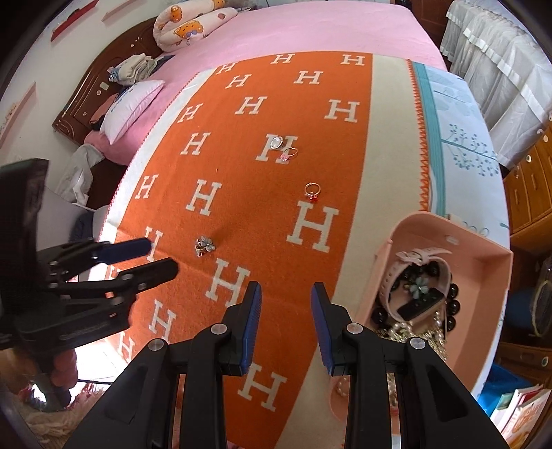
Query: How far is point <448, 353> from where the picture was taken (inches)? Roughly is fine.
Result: 5
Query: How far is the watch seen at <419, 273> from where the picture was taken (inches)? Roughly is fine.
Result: 6
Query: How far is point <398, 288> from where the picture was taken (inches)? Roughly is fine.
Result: 7
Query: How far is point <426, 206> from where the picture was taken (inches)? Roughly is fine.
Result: 7
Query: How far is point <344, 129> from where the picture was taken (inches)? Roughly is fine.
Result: 9
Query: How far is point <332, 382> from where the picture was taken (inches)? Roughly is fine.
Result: 5
